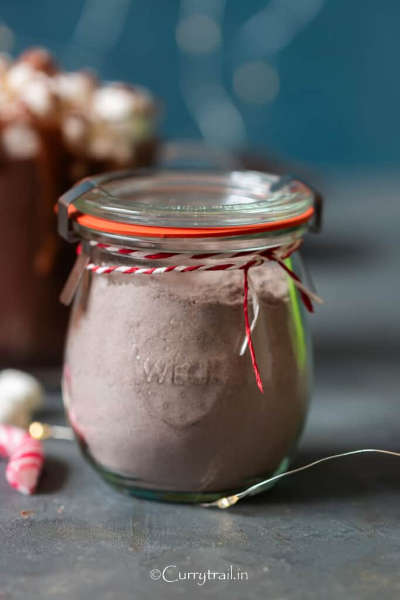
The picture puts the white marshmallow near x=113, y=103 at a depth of 0.435m.
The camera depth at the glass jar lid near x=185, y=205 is 0.351m.
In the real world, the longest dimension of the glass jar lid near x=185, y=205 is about 0.075m.
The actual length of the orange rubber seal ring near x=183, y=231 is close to 0.065m.
